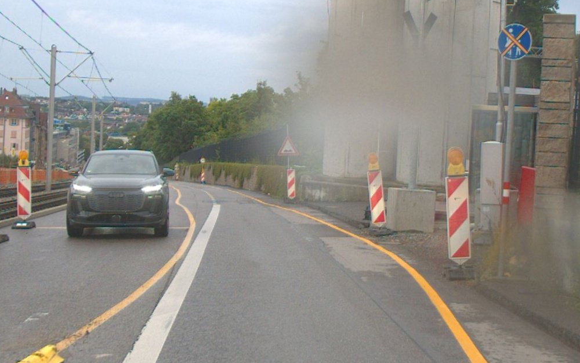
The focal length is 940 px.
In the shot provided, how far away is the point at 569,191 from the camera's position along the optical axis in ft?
37.4

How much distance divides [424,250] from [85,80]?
3708cm

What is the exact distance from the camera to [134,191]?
17.9 metres

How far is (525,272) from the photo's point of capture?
455 inches

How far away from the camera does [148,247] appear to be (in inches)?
633

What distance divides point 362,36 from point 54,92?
2104cm

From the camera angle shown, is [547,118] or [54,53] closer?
[547,118]

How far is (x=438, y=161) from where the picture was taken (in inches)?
1295

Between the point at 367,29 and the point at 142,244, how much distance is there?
20787 millimetres

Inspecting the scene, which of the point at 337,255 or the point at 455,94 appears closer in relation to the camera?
the point at 337,255

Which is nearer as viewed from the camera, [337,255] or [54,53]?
[337,255]

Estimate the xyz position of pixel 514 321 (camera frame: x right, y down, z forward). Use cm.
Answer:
(215, 128, 905)

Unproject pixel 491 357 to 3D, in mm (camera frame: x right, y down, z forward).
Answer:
(1581, 1314, 7400)

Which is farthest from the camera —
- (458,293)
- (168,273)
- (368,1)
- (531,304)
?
(368,1)

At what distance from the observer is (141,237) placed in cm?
1771

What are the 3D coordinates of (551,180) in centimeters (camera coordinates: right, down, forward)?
(309, -1, 1109)

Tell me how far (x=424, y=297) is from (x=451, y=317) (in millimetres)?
1455

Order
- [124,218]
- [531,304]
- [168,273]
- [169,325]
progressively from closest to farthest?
1. [169,325]
2. [531,304]
3. [168,273]
4. [124,218]

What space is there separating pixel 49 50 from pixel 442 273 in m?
40.6

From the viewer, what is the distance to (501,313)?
948 centimetres

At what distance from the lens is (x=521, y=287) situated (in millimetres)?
10623

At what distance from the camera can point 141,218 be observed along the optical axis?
18.2 m

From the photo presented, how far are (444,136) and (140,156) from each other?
1565 cm
